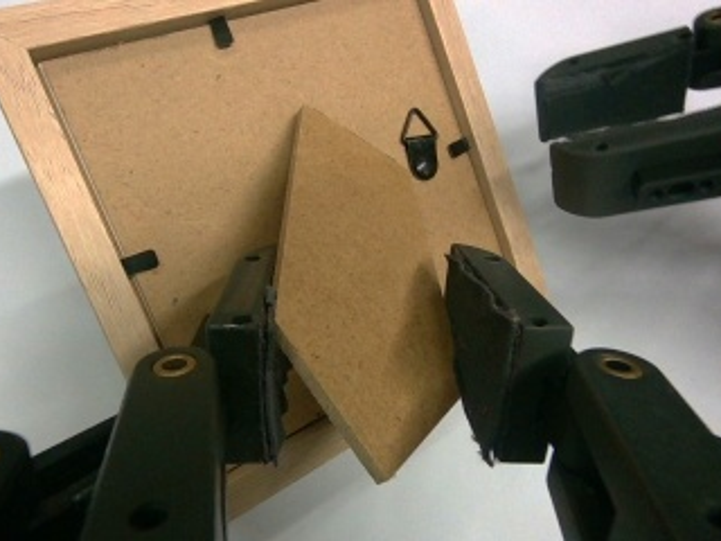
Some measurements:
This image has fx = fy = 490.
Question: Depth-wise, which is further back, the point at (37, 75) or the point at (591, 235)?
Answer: I think the point at (591, 235).

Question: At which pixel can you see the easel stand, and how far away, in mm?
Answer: (352, 314), 87 millimetres

